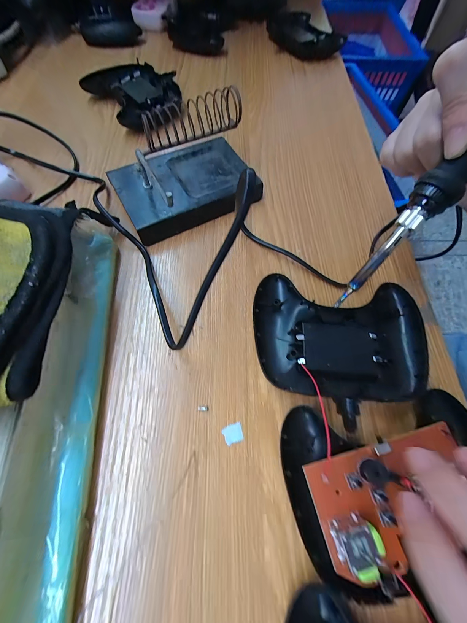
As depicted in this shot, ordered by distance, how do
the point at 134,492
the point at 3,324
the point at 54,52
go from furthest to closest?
the point at 54,52 → the point at 134,492 → the point at 3,324

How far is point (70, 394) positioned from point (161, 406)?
0.188 feet

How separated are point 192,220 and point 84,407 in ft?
0.57

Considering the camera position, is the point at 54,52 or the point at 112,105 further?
the point at 54,52

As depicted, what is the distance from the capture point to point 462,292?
40.5cm

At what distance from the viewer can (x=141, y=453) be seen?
16.0cm

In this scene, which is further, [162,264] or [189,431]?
[162,264]

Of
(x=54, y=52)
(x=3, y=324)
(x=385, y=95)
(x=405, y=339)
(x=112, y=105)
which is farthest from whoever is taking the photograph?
(x=385, y=95)

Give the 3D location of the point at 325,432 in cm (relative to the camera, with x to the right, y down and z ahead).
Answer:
(5.6, 7.4, 15.2)

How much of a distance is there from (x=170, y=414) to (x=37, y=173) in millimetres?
296

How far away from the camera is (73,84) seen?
382mm

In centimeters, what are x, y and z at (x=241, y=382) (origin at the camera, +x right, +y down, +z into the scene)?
(0.6, 5.1, 17.9)

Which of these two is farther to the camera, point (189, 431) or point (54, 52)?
point (54, 52)

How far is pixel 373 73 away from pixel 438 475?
1.73 meters

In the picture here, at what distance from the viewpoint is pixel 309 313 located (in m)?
0.19

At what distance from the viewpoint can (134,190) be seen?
0.23 m

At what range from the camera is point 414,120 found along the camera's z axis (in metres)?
0.15

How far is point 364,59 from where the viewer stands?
1.14m

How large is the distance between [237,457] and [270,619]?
0.07 m

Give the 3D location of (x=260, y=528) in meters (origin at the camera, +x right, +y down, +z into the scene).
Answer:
(0.016, 0.127, 0.146)

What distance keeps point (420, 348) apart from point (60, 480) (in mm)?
247

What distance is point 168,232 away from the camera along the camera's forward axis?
0.751 feet

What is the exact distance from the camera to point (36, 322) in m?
0.14
